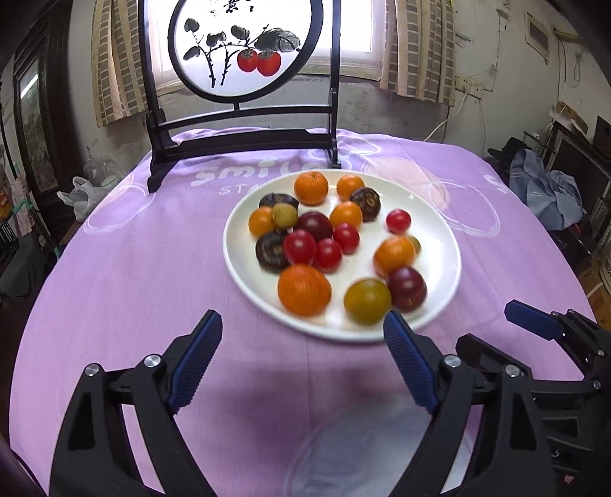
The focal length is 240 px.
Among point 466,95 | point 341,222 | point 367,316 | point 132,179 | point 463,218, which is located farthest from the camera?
point 466,95

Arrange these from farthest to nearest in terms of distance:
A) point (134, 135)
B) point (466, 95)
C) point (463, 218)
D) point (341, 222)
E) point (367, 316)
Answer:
point (134, 135) → point (466, 95) → point (463, 218) → point (341, 222) → point (367, 316)

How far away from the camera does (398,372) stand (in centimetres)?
16.3

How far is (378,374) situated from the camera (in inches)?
6.44

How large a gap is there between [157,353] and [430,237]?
1.043ft

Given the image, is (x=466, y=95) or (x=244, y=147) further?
(x=466, y=95)

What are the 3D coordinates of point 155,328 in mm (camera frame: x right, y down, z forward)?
(-139, 73, 184)

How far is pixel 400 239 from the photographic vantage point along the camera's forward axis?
8.01 inches

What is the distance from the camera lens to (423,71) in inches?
22.81

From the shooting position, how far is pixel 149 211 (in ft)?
1.01

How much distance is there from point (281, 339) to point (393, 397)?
0.345 ft

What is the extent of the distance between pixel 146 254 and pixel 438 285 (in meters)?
0.33

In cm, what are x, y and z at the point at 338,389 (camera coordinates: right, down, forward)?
(2.8, 10.5, 15.7)

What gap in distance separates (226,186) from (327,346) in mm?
277

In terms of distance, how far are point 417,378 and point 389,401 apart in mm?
104

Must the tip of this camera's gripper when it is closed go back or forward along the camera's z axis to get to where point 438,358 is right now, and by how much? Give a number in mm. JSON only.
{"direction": "back", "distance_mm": 58}

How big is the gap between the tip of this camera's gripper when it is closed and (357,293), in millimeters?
58

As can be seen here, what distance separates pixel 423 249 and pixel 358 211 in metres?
0.09

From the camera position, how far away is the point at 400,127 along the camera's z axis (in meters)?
0.92

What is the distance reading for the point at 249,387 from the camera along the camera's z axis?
157 millimetres

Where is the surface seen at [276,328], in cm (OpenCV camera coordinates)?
(-2.2, 6.5, 19.4)

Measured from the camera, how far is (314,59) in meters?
0.73

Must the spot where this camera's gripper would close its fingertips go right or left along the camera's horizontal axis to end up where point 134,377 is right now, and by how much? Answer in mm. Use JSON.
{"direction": "left", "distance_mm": 58}

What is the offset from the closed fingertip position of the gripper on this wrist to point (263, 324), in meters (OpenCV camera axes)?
(-0.034, 0.029, 0.066)

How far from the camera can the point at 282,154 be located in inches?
16.77

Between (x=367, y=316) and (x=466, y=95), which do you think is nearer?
(x=367, y=316)

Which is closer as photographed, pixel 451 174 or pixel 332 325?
pixel 332 325
